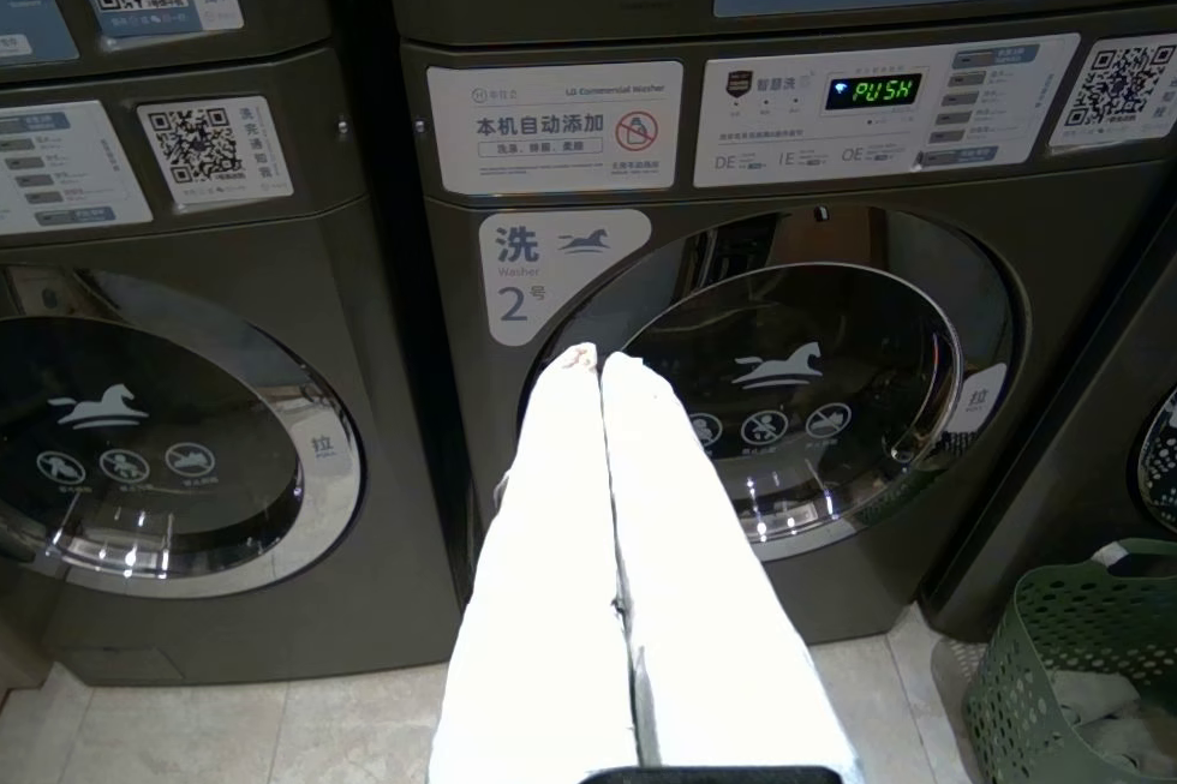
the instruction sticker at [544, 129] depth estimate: 63.1 centimetres
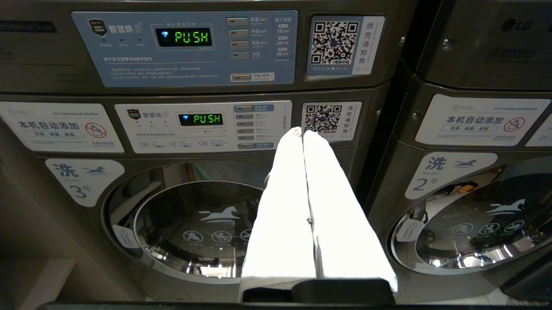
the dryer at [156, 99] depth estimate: 44.2 centimetres
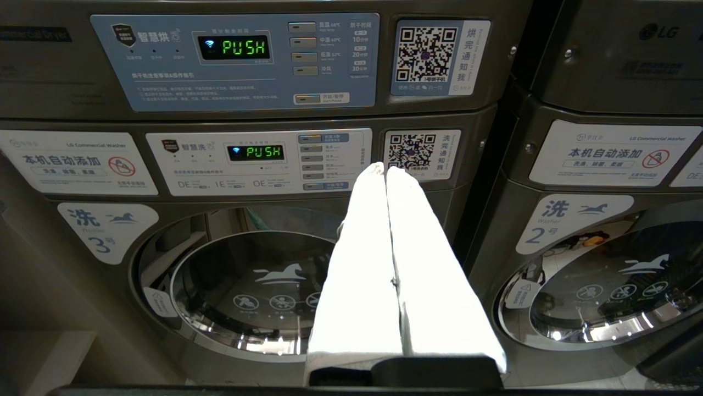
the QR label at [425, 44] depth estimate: 39.5 centimetres
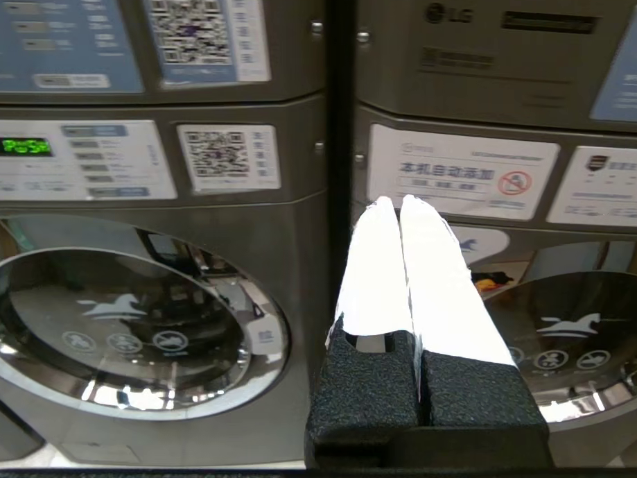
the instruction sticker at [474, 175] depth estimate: 49.9 centimetres
